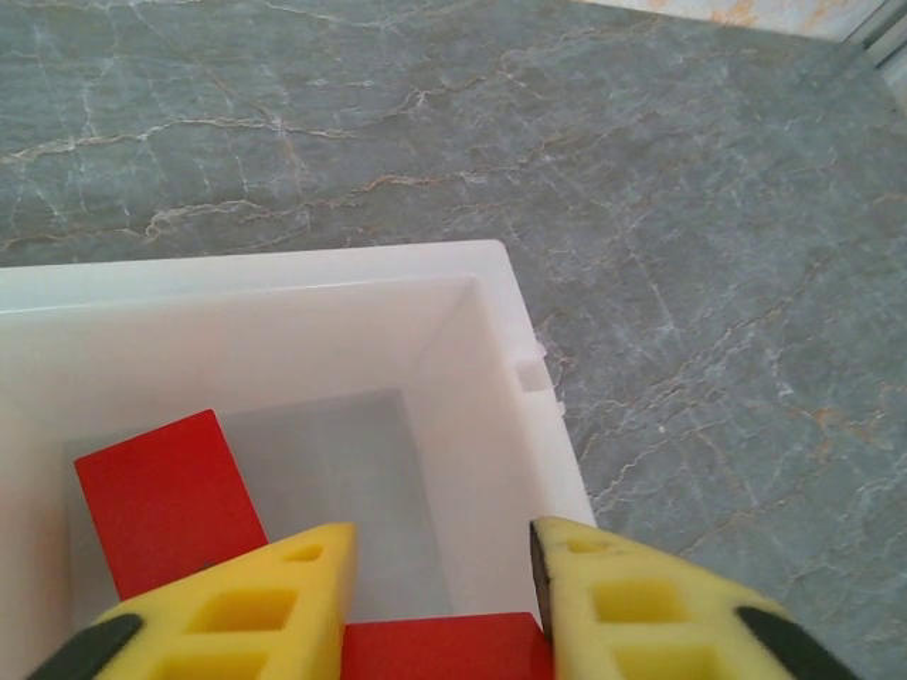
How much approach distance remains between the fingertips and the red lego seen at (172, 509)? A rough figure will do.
0.03 meters
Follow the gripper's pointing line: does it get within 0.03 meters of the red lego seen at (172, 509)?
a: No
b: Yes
a: No
